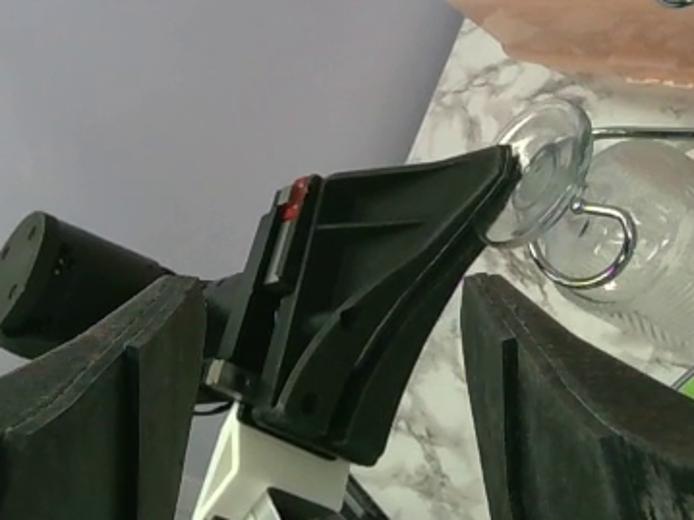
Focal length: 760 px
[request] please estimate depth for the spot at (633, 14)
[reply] Around 19.4 in.
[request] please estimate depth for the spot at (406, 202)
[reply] Around 11.3 in.
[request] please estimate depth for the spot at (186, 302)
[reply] Around 5.0 in.
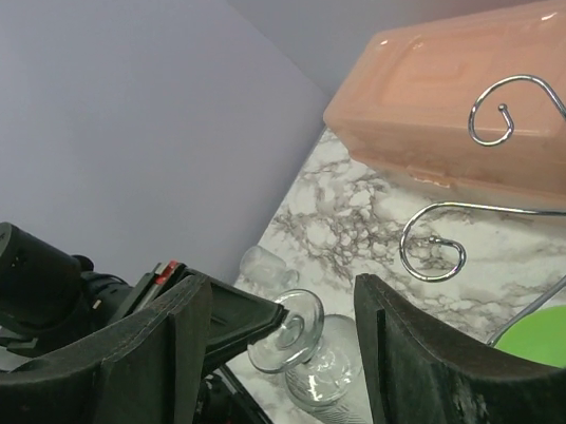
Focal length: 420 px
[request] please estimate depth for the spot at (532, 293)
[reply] Around 20.4 in.
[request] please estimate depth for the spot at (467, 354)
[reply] Around 2.8 in.
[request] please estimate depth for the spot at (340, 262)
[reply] Around 32.0 in.
